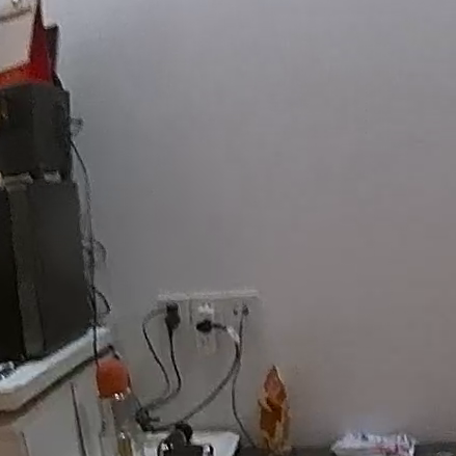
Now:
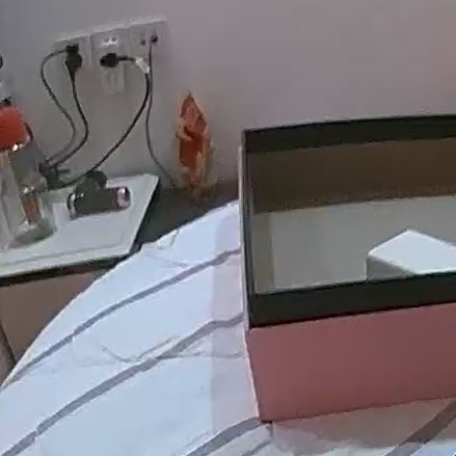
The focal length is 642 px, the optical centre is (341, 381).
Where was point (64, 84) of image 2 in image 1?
[163, 339]
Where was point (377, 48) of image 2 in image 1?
[441, 335]
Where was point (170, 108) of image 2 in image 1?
[255, 376]
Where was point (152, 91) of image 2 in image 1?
[240, 358]
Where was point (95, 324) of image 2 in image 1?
out of view
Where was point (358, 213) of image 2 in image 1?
out of view
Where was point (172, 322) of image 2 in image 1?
out of view
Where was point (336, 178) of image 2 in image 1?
out of view
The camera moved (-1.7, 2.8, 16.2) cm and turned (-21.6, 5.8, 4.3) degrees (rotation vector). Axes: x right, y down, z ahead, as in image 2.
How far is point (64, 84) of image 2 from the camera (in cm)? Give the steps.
In image 1: (163, 339)
Lens distortion: too large to triangulate
Estimated depth ≈ 117.0 cm
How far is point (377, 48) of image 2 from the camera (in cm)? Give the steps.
In image 1: (441, 335)
Lens distortion: too large to triangulate
Estimated depth ≈ 123.1 cm
